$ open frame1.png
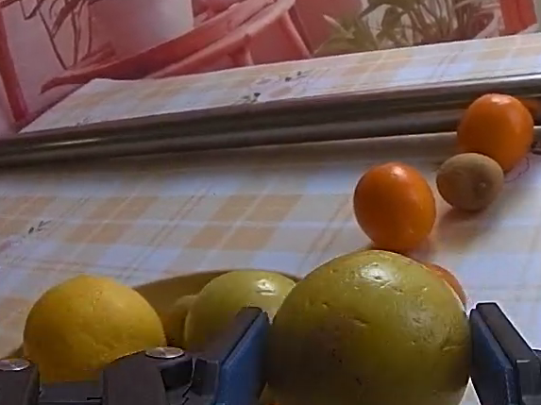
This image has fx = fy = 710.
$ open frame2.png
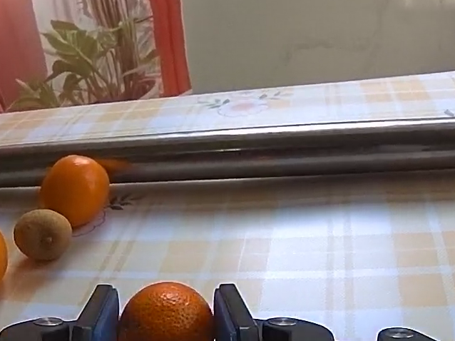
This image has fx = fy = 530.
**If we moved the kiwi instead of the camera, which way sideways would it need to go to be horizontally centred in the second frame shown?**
Right

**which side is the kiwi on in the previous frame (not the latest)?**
Right

